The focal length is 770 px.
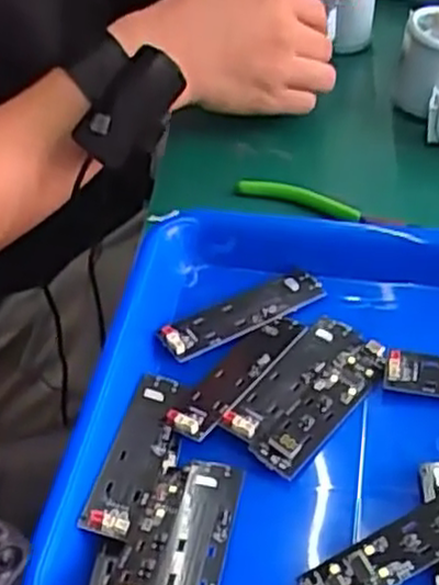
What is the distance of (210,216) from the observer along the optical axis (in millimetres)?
431

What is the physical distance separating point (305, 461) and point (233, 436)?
3.5 cm

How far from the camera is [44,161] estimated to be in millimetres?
508

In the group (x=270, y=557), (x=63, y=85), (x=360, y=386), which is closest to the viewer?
(x=270, y=557)

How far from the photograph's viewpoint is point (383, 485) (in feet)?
1.072

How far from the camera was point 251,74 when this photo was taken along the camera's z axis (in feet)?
1.755

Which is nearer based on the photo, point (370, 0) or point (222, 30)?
point (222, 30)

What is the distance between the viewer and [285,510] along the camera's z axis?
32.2 centimetres

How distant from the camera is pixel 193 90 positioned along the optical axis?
0.545 meters

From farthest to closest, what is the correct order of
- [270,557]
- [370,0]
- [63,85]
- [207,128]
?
[370,0] > [207,128] > [63,85] > [270,557]

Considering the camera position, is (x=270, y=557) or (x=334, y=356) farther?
(x=334, y=356)

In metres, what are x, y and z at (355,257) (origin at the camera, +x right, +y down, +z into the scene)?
(0.074, -0.019, 0.420)

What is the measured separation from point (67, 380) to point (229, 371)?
0.318 metres

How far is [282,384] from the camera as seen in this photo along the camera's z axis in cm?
36.7

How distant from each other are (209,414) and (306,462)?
0.050 metres

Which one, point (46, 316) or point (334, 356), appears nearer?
point (334, 356)

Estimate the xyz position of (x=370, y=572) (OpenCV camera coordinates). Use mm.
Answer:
(59, 111, 290)

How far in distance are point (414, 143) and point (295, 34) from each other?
0.116m

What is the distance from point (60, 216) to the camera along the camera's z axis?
682 millimetres

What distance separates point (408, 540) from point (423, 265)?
0.565 feet

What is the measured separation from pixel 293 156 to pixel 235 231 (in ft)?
0.489

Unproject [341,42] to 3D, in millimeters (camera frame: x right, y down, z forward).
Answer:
(104, -205, 671)

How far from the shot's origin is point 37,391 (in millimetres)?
674
